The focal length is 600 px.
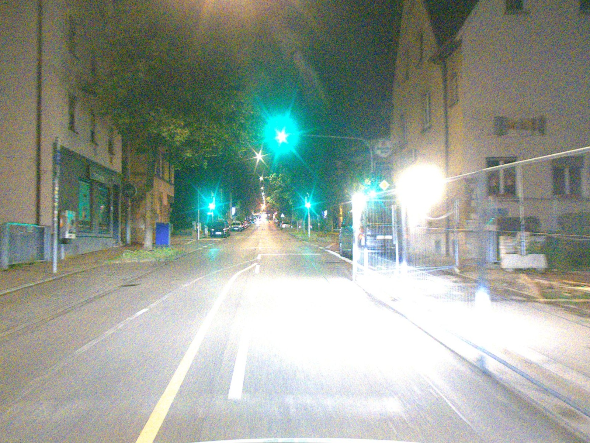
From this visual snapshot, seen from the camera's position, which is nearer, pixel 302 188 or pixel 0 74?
pixel 0 74

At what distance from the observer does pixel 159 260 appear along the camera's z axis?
23544 mm

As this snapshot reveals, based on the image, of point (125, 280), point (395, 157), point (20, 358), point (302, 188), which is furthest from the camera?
point (302, 188)

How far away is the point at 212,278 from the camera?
16.3 meters

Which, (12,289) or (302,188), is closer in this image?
(12,289)

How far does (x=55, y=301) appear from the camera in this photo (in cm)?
1239

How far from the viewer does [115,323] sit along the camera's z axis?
930 centimetres

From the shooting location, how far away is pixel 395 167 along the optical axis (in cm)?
3215

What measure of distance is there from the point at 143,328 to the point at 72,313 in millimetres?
2610

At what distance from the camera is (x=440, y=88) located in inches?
942

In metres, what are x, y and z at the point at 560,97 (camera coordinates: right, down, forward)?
(9.39, -4.17, 21.31)

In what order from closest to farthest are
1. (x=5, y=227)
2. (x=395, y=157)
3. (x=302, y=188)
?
(x=5, y=227) → (x=395, y=157) → (x=302, y=188)

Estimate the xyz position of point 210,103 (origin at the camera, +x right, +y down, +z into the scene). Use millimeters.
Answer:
(-4022, -5307, 28004)

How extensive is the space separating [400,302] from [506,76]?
43.1ft

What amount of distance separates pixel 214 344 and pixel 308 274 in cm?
977

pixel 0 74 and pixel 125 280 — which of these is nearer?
pixel 125 280

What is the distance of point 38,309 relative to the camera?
11.3 meters

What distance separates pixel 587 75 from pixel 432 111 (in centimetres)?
589

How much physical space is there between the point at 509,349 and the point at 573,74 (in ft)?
56.6

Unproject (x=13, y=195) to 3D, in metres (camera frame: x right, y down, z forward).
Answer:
(-10.50, -0.94, 21.97)

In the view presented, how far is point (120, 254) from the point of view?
27.0m

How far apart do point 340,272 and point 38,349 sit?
11.0 metres

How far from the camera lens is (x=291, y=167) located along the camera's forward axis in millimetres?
57582
